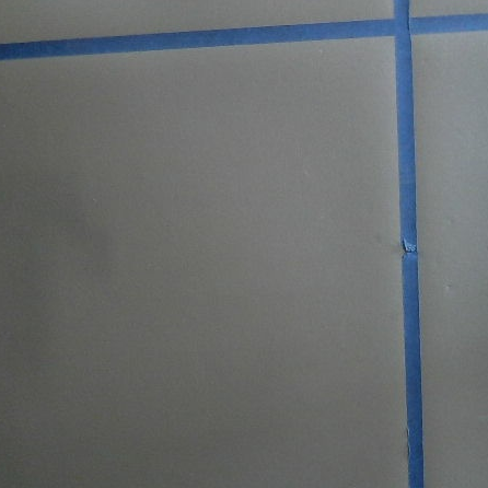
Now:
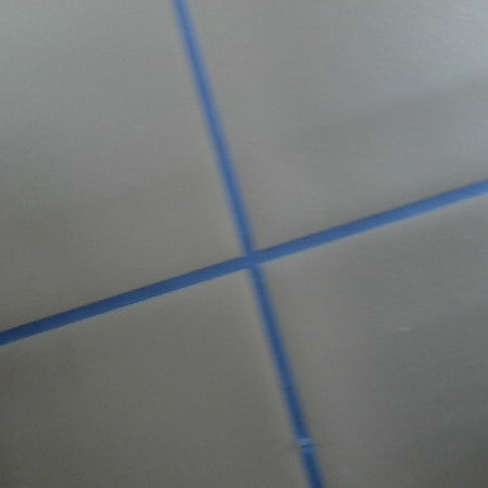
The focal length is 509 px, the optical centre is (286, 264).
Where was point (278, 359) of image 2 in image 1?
[400, 152]
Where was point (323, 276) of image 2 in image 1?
[477, 70]
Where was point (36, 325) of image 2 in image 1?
[136, 44]
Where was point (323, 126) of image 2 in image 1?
out of view
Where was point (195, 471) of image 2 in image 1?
[280, 248]
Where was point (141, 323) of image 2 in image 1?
[256, 72]
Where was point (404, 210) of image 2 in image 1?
out of view
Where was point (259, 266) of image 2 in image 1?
[408, 39]
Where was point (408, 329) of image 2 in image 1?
out of view
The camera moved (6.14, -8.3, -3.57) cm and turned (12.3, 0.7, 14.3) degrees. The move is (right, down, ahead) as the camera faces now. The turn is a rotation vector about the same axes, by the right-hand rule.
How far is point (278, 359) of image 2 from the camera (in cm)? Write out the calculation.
Match in image 1: (400, 152)
Lens distortion: small
With the camera's turn undone = (400, 152) rotated by (-12.3, -0.7, -14.3) degrees = (374, 239)
Shift in y = 239 − 359 = -120 px
Pixels from centre = 239 − 264 = -25 px
Depth = (focal length × move down − pixels from centre × move ahead) ÷ shift = (509 × (-8.3) − (-25) × (-3.57)) ÷ (-120) = (-4224.7 − 89.25) ÷ (-120) = -4313.95 ÷ (-120) = 35.9 cm
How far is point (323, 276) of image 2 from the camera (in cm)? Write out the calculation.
Match in image 1: (477, 70)
Lens distortion: small
With the camera's turn undone = (477, 70) rotated by (-12.3, -0.7, -14.3) degrees = (421, 150)
Shift in y = 150 − 276 = -126 px
Pixels from centre = 150 − 264 = -114 px
Depth = (focal length × move down − pixels from centre × move ahead) ÷ shift = (509 × (-8.3) − (-114) × (-3.57)) ÷ (-126) = (-4224.7 − 406.98) ÷ (-126) = -4631.68 ÷ (-126) = 36.8 cm
